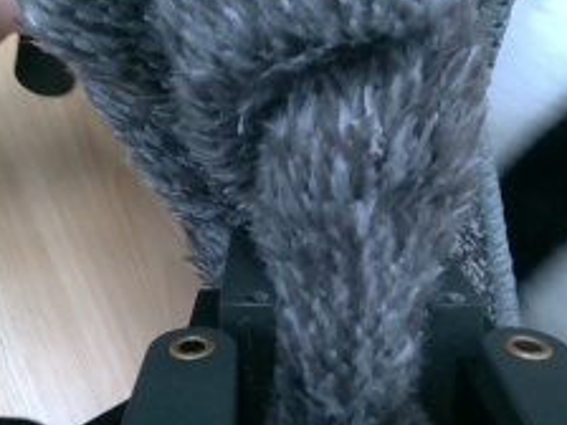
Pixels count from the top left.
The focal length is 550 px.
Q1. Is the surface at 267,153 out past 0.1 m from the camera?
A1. No

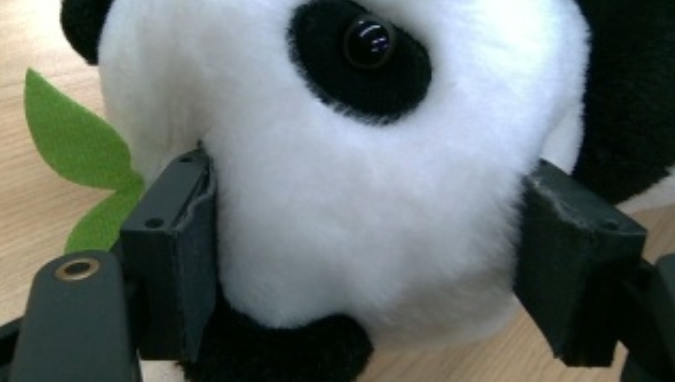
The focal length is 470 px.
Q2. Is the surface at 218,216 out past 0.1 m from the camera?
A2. No

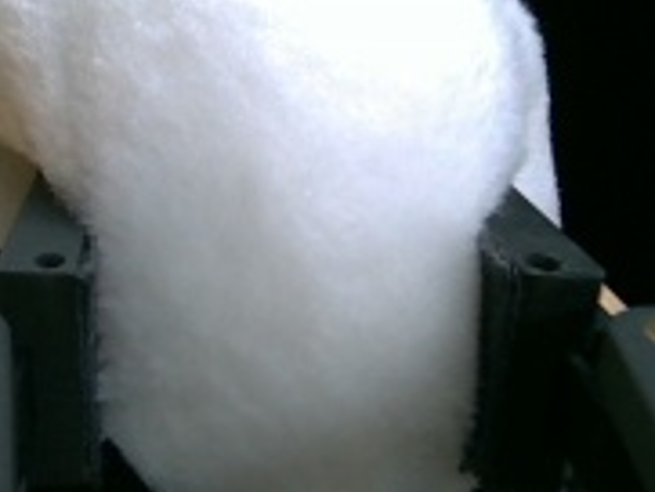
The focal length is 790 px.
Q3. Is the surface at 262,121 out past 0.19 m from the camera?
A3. No

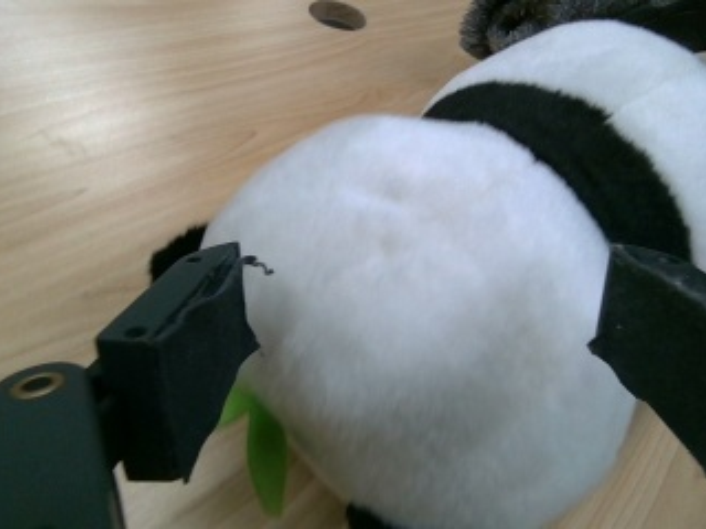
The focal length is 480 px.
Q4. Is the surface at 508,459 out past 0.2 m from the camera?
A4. No

